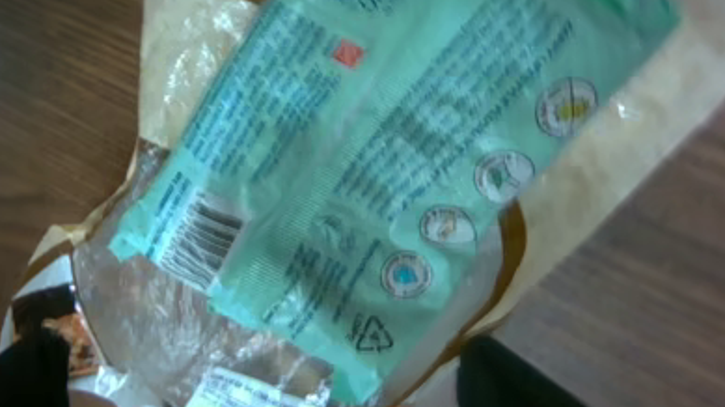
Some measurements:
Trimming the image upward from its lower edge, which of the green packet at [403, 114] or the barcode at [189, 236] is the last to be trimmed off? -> The green packet.
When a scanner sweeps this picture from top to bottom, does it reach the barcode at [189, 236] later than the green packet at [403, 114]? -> Yes.
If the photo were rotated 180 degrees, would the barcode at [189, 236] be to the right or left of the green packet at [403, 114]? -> Right.
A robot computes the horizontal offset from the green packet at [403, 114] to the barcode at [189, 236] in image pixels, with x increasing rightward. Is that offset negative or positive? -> Negative.
